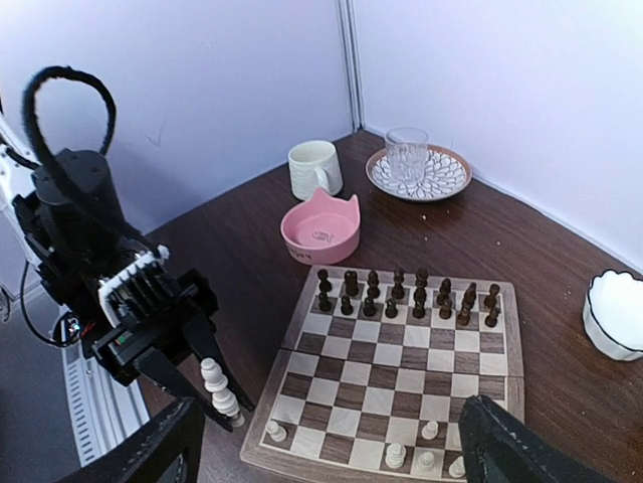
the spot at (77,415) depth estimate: 35.1 centimetres.
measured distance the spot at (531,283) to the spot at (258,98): 66.8 centimetres.
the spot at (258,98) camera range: 73.0 centimetres.
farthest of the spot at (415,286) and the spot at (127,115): The spot at (127,115).
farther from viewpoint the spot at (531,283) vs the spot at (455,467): The spot at (531,283).
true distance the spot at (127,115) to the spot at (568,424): 85.9 centimetres.
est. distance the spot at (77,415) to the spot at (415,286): 51.7 centimetres.
